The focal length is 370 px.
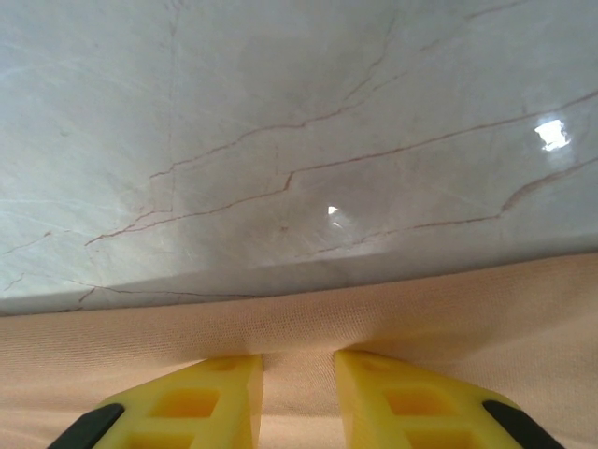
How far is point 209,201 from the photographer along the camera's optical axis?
0.067 meters

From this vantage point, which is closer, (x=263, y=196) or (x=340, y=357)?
(x=263, y=196)

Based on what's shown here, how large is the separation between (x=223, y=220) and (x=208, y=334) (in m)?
0.028

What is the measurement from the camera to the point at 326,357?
0.288ft

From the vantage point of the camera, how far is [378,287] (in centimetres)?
7.1

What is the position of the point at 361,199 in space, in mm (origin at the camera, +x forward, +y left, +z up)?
(61, -11, 4)

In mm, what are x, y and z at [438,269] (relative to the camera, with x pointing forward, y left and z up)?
(68, -27, -8)

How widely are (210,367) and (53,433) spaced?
121 mm

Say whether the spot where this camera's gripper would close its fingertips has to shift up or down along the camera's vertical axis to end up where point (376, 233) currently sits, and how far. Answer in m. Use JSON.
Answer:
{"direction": "up", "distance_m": 0.034}

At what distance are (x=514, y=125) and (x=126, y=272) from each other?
0.081 metres

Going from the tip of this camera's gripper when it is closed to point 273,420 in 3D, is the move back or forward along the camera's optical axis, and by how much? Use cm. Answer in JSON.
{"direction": "forward", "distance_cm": 1.9}

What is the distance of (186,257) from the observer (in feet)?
0.254

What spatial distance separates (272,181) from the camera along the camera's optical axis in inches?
2.43

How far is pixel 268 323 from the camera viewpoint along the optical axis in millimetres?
78

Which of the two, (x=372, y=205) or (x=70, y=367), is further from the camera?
(x=70, y=367)

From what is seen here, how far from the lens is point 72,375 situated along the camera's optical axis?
98mm

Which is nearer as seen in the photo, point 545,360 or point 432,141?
point 432,141

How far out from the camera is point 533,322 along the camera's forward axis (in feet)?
0.222

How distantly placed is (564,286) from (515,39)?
4.3cm

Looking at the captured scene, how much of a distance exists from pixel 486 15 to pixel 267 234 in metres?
0.047

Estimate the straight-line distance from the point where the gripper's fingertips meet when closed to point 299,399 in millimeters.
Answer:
16

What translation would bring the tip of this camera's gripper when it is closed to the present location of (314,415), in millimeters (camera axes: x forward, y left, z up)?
(13, -4, -20)

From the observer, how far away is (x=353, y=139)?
5.5 centimetres

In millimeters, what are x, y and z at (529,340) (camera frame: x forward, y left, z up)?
(73, -47, -23)

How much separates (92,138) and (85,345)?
56 mm
